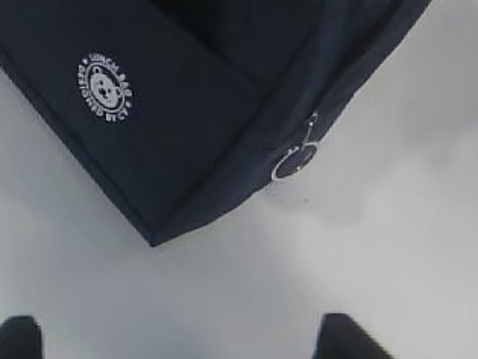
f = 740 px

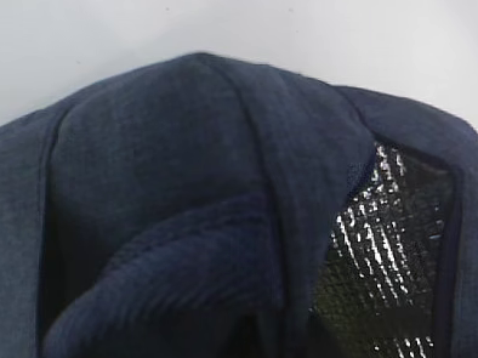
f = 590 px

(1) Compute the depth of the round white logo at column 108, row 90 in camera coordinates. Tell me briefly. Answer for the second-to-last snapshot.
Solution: Somewhere near 33.8 centimeters.
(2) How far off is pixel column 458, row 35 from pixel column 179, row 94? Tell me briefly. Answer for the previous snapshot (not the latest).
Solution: Around 31.6 centimeters, point to point.
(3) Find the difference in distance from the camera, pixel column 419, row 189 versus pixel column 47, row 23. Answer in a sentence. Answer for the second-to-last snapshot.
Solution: Pixel column 419, row 189 sits 13.3 centimeters further back.
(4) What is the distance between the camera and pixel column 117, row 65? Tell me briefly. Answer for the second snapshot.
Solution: Roughly 31.5 centimeters from the viewpoint.
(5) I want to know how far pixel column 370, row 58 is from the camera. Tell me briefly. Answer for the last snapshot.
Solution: Close to 39.7 centimeters.
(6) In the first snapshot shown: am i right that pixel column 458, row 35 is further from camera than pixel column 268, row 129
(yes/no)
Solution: Yes
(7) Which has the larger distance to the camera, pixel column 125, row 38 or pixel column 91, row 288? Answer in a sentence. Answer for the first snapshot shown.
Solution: That would be pixel column 91, row 288.
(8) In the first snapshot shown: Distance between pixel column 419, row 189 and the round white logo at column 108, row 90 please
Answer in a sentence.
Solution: It's about 22.6 centimeters.
